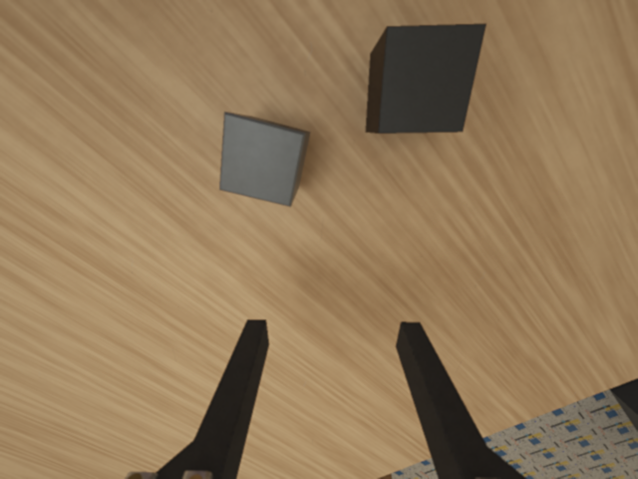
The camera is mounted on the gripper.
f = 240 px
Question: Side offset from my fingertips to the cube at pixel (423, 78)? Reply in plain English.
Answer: 31 mm to the right to line up with the cube at pixel (423, 78).

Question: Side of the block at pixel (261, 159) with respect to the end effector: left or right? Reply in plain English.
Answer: Should be left.

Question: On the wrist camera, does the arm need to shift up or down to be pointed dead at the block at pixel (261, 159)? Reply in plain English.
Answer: Up.

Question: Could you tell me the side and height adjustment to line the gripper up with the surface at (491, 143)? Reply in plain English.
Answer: Go 85 mm to the right and 81 mm up.

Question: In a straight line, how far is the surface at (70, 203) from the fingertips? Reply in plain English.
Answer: The surface at (70, 203) is 176 mm away.

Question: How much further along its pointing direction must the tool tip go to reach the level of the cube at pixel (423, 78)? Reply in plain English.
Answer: Around 23 mm to go.

